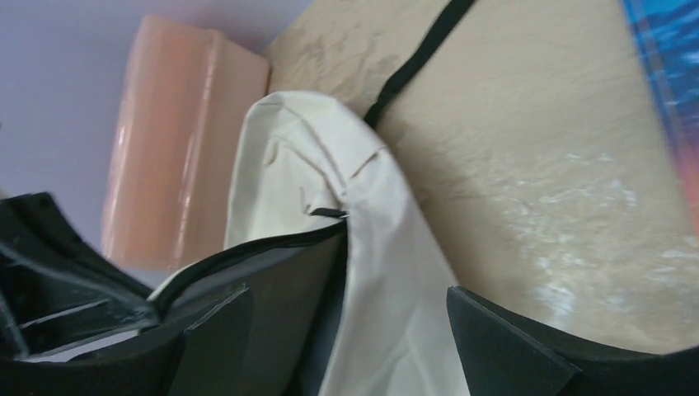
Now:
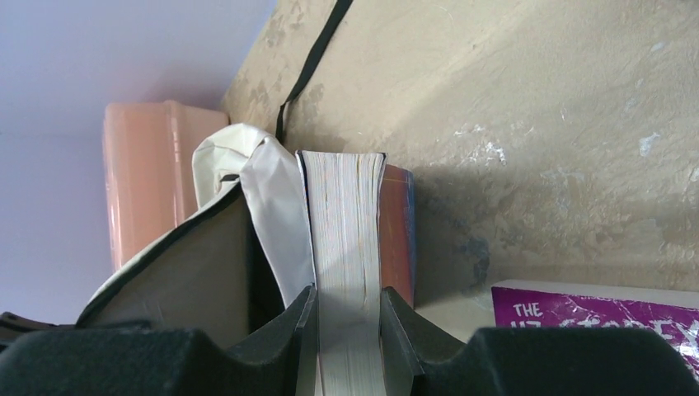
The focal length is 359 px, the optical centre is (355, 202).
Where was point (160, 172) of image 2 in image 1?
[184, 105]
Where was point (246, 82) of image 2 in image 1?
[302, 33]
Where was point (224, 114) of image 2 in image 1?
[267, 61]
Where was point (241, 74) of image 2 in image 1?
[299, 23]
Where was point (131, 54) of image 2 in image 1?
out of view
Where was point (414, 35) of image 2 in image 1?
[543, 23]
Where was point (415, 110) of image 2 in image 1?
[517, 113]
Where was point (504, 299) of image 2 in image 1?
hidden
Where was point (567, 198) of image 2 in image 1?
out of view
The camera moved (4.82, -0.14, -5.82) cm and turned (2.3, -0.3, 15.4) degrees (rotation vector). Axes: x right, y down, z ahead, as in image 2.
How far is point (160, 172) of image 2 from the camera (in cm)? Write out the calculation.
In image 1: (184, 105)
Lens distortion: small
With the camera's turn undone = (184, 105) rotated by (-2.3, 0.3, -15.4) degrees = (170, 168)
Parallax in x = 170 - 160 = 10 px
Pixels from centre = 170 - 355 = -185 px
Depth = (focal length * move right - pixels from centre * move ahead) / parallax = (359 * 4.82 - (-185) * (-5.82)) / 10 = (1730.38 - 1076.7) / 10 = 653.68 / 10 = 65.4 cm
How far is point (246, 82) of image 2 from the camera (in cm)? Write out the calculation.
In image 1: (302, 33)
Lens distortion: small
With the camera's turn undone = (302, 33) rotated by (-2.3, 0.3, -15.4) degrees = (264, 70)
Parallax in x = 264 - 246 = 18 px
Pixels from centre = 264 - 355 = -91 px
Depth = (focal length * move right - pixels from centre * move ahead) / parallax = (359 * 4.82 - (-91) * (-5.82)) / 18 = (1730.38 - 529.62) / 18 = 1200.76 / 18 = 66.7 cm
